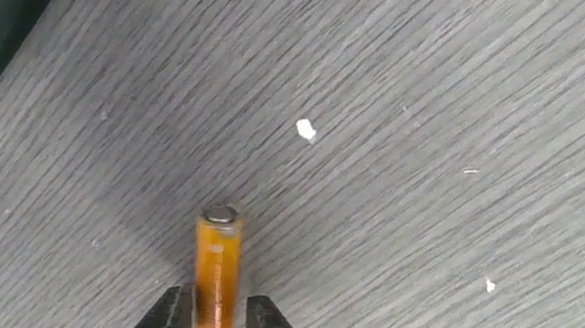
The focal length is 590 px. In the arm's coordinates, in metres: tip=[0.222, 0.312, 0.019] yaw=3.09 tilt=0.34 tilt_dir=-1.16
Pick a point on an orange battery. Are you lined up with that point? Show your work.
Orange battery: pixel (219, 222)
Where the gripper would land: (216, 307)
Error right in the image ≈ 0.000 m
Error up in the image ≈ 0.024 m
Image right, in the arm's axes = (cos(yaw), sin(yaw)) = (cos(3.09), sin(3.09)) = (-0.999, 0.052)
Image up, in the arm's axes = (-sin(yaw), cos(yaw)) = (-0.052, -0.999)
Move = error right · image right + error up · image up = 0.000 · (-0.999, 0.052) + 0.024 · (-0.052, -0.999) = (-0.001, -0.024) m
Goal = tip + move = (0.222, 0.312) + (-0.001, -0.024) = (0.221, 0.288) m
Length of the move = √((-0.001)² + (-0.024)²) = 0.024 m
Lined up (within 0.02 m)? 0.024 ≥ 0.02, so no
